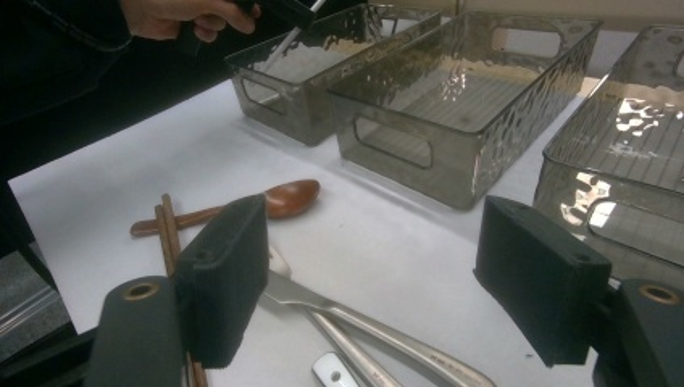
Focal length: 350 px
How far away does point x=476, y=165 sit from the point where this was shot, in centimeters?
25.7
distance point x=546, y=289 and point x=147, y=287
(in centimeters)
7.9
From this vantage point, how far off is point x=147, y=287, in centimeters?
6.5
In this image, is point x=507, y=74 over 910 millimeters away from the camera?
no
